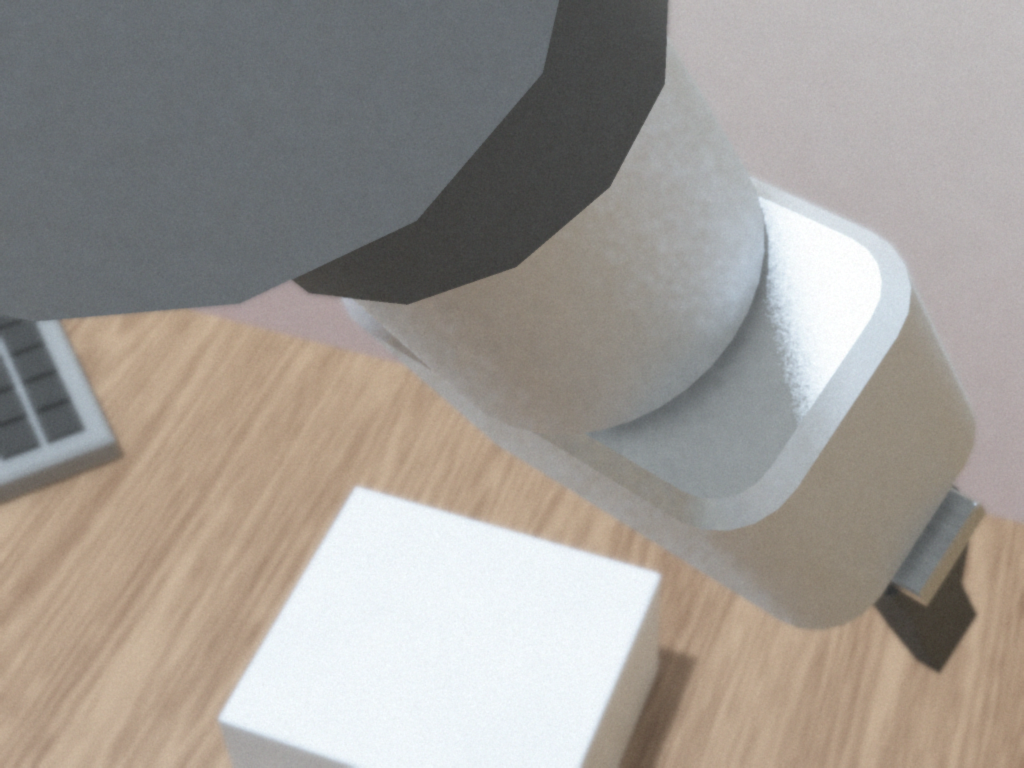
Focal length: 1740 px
| point <249, 413> to point <882, 588> straight line (mm) | 497 |
| point <106, 220> to point <388, 734> straight line (mm) | 438 |
| point <507, 436> to point <615, 628> straight line (mm) | 310 |
| camera depth of point <615, 628> (mm) | 586 |
| farther object (point <507, 436> | point <388, 734>) | point <388, 734> |
| depth reading for point <882, 588> (mm) | 276 |
| farther target (point <106, 220>, point <930, 417>) | point <930, 417> |
